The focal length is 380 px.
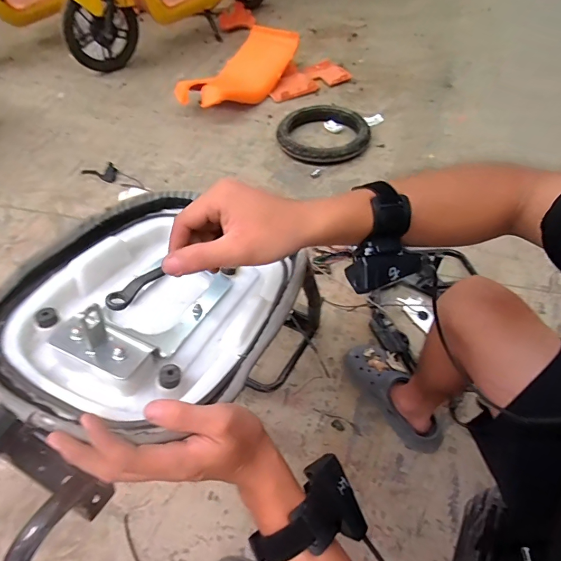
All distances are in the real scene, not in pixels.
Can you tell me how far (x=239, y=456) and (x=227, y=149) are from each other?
1391 mm

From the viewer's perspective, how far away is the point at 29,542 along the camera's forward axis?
0.286 m

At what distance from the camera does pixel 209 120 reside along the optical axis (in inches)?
64.72

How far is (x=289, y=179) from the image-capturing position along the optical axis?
137.3cm

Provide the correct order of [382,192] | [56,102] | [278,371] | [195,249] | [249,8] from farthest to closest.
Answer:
[249,8] > [56,102] > [278,371] > [382,192] > [195,249]

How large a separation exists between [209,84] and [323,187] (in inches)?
25.92

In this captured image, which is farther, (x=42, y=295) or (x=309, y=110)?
(x=309, y=110)

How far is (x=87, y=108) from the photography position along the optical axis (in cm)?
179.2

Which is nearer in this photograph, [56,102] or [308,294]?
[308,294]

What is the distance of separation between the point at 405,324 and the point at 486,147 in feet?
3.117

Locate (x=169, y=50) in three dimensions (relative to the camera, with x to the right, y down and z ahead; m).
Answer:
(-0.552, -1.147, 1.914)

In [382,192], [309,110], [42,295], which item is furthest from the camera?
[309,110]

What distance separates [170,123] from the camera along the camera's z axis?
1.621 metres

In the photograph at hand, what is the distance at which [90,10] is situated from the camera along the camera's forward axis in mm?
1609

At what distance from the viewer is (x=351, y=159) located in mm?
1421

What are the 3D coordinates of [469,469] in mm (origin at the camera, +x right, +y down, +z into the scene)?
(394, 394, 802)

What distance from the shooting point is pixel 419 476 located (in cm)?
80.1

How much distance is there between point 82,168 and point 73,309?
1241 mm

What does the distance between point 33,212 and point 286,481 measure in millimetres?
1379

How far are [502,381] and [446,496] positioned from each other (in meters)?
0.412

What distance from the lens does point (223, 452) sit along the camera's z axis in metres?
0.291

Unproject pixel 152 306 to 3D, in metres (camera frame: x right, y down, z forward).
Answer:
(-0.146, 0.029, 0.439)

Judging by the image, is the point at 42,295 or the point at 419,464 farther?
the point at 419,464
